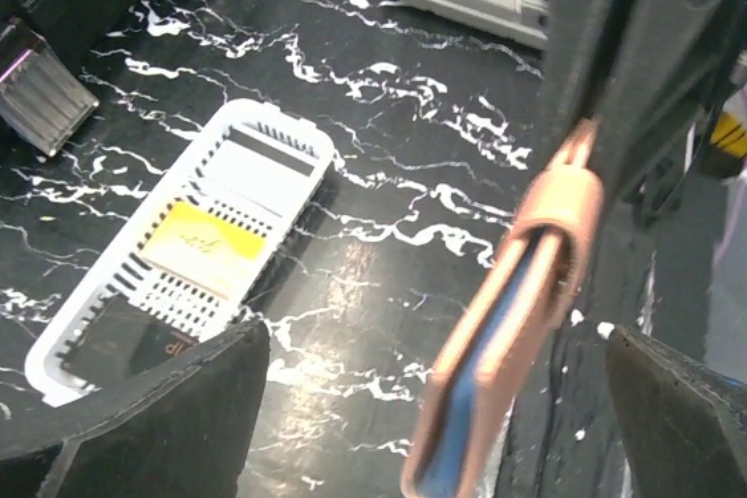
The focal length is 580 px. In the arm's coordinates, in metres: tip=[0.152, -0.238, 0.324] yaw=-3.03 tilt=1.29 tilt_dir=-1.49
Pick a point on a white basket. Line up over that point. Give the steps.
White basket: at (197, 312)
Spot straight below the gripper: (391, 451)
Error right in the picture ≈ -0.157 m
Error up in the picture ≈ 0.103 m
Picture right, in the arm's axes = (cos(yaw), sin(yaw)) = (cos(-3.03), sin(-3.03)) = (-0.994, -0.111)
Picture up, in the arm's axes = (-sin(yaw), cos(yaw)) = (0.111, -0.994)
Move = error right × picture right + error up × picture up = -0.157 × (-0.994, -0.111) + 0.103 × (0.111, -0.994) = (0.167, -0.085) m
New position = tip + move = (0.152, -0.238) + (0.167, -0.085) = (0.319, -0.323) m
Length of the move = √(0.167² + (-0.085)²) = 0.187 m
Lined up already (within 0.02 m)? 0.187 ≥ 0.02, so no
